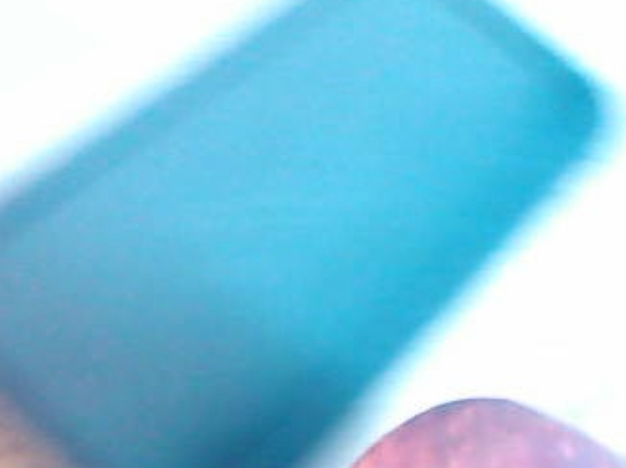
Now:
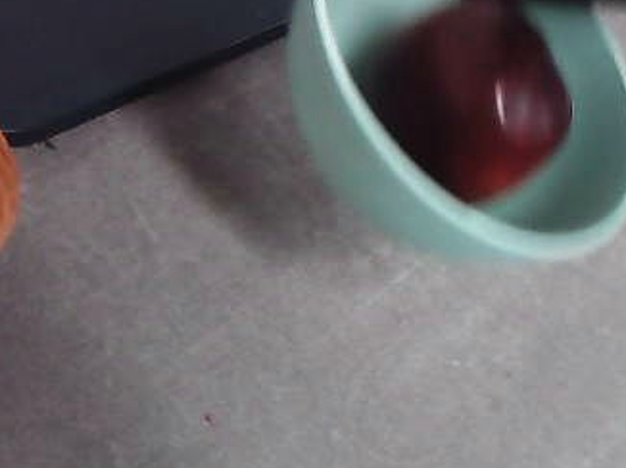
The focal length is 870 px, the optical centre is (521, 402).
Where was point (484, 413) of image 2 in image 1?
out of view
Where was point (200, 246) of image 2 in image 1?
out of view
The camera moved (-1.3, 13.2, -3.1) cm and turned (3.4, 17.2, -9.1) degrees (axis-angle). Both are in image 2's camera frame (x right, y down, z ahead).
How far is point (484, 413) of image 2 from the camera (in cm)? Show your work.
Same point in image 1: out of view, so can't triangulate
Depth ~ 36.3 cm
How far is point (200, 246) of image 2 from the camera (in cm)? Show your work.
Same point in image 1: out of view, so can't triangulate
Depth ~ 32.3 cm
